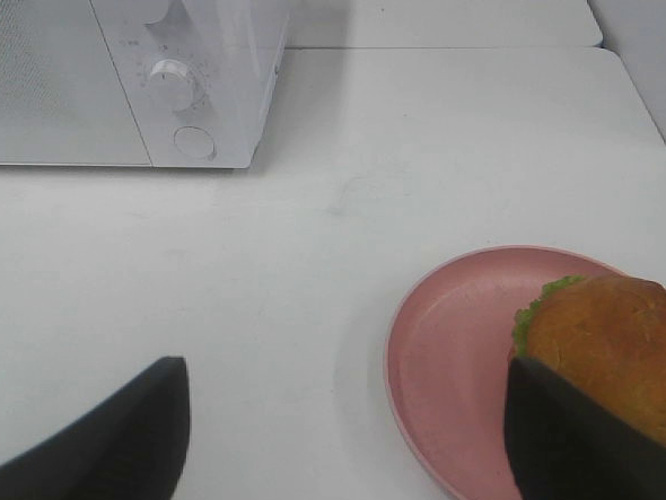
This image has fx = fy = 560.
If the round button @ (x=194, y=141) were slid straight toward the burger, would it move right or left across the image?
right
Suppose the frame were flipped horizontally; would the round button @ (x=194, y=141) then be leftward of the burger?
no
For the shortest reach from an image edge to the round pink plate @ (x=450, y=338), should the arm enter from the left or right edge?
right
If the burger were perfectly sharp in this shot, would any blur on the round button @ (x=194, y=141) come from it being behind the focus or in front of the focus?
behind the focus
